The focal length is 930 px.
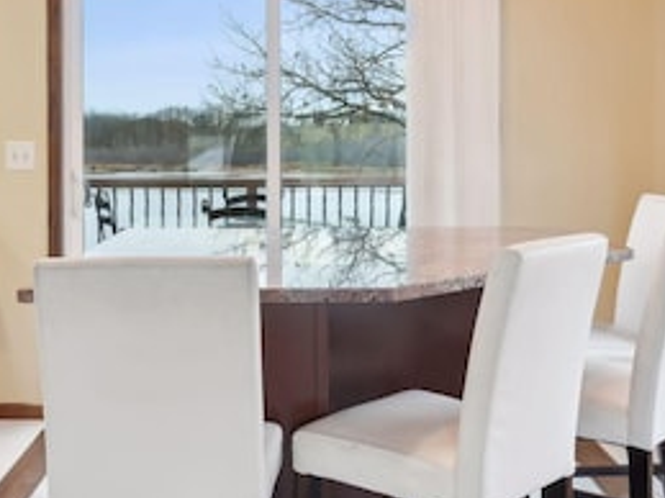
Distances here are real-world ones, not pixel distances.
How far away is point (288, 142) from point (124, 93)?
79 cm

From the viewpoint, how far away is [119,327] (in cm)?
168

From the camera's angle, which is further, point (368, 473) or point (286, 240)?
point (286, 240)

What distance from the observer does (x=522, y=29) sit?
410 centimetres

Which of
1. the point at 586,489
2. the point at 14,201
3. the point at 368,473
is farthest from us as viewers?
the point at 14,201

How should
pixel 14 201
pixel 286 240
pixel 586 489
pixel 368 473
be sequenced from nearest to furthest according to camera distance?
pixel 368 473
pixel 286 240
pixel 586 489
pixel 14 201

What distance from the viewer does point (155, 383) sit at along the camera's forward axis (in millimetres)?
1717

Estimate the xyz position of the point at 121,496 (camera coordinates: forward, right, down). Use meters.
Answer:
(1.78, -0.40, 0.46)

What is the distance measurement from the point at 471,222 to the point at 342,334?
171cm

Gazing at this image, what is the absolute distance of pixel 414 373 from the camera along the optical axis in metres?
2.59

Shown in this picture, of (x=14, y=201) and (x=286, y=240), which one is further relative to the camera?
(x=14, y=201)

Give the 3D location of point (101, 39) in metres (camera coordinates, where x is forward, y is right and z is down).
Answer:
(4.12, -1.06, -0.96)

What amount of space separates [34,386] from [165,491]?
102 inches

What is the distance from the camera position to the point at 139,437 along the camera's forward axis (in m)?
1.75

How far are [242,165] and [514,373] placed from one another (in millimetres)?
2602

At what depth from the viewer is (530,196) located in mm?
4202

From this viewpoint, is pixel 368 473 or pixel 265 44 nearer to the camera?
pixel 368 473

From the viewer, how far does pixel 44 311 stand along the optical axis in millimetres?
1671

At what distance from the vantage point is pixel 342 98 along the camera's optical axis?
4218mm

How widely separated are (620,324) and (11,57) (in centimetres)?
274

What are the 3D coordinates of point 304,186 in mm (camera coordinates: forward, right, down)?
(4255, -133, -295)

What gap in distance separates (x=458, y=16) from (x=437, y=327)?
1.87 meters

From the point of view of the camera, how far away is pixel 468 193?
13.3 feet
